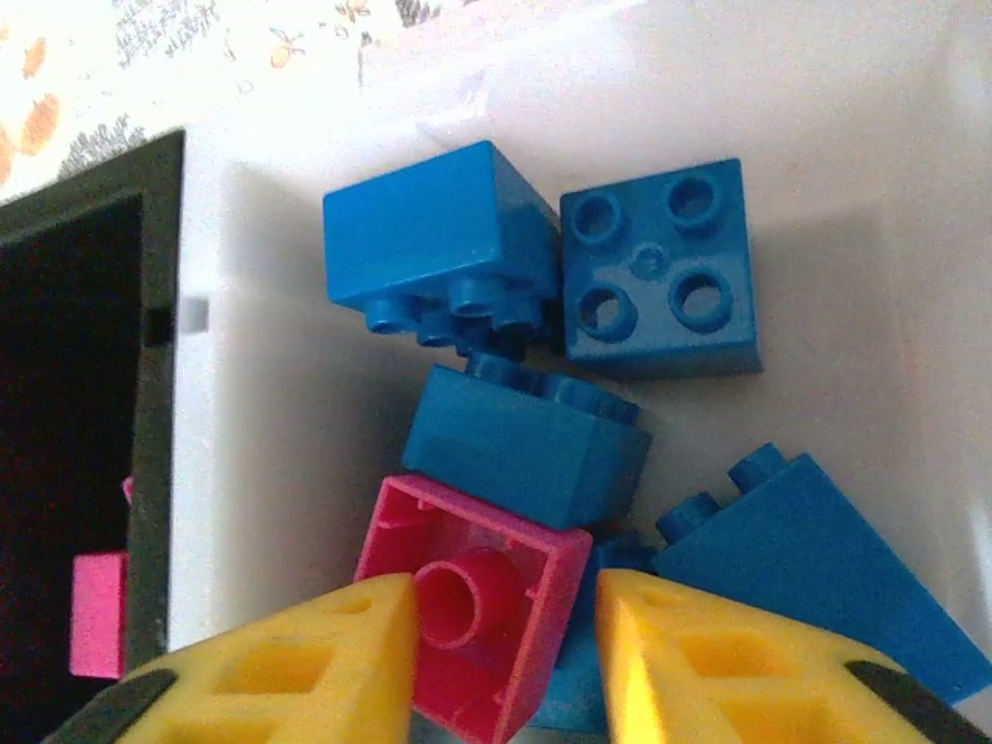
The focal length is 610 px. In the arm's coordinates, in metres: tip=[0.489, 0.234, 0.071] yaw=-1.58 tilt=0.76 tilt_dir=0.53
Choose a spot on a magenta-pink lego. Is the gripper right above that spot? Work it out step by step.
Magenta-pink lego: at (498, 577)
Going straight down, the gripper lands at: (508, 602)
Gap right in the image: about -0.001 m
Gap up in the image: about 0.004 m
Image right, in the arm's axes = (cos(yaw), sin(yaw)) = (cos(-1.58), sin(-1.58)) = (-0.009, -1.000)
Image up, in the arm's axes = (-sin(yaw), cos(yaw)) = (1.000, -0.009)
Move = gap right * image right + gap up * image up = -0.001 * (-0.009, -1.000) + 0.004 * (1.000, -0.009) = (0.004, 0.001) m
New position = tip + move = (0.489, 0.234) + (0.004, 0.001) = (0.493, 0.235) m
Distance to move = sqrt(0.004^2 + 0.001^2) = 0.004 m
Lined up (within 0.02 m)? 0.004 < 0.02, so yes
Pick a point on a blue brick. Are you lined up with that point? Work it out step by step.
Blue brick: at (659, 290)
Going straight down, the gripper lands at: (508, 602)
Gap right in the image: about 0.025 m
Gap up in the image: about 0.048 m
Image right, in the arm's axes = (cos(yaw), sin(yaw)) = (cos(-1.58), sin(-1.58)) = (-0.009, -1.000)
Image up, in the arm's axes = (-sin(yaw), cos(yaw)) = (1.000, -0.009)
Move = gap right * image right + gap up * image up = 0.025 * (-0.009, -1.000) + 0.048 * (1.000, -0.009) = (0.048, -0.025) m
New position = tip + move = (0.489, 0.234) + (0.048, -0.025) = (0.537, 0.209) m
Distance to move = sqrt(0.048^2 + (-0.025)^2) = 0.054 m
Lined up (within 0.02 m)? 0.054 >= 0.02, so no
